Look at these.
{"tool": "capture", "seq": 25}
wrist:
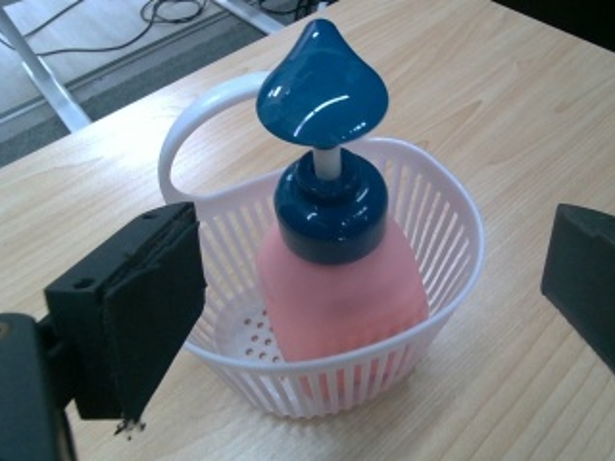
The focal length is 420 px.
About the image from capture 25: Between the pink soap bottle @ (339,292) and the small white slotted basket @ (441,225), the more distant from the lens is the small white slotted basket.
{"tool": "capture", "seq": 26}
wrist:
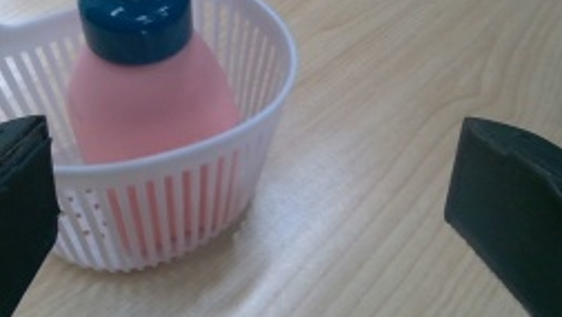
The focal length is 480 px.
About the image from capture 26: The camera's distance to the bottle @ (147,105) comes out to 16.1 centimetres.
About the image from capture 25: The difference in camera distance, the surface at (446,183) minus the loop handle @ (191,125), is 2.7 centimetres.
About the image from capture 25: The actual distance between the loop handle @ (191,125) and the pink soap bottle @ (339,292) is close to 8.0 centimetres.
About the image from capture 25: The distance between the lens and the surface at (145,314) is 7.7 centimetres.
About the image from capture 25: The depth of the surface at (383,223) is 13.5 centimetres.
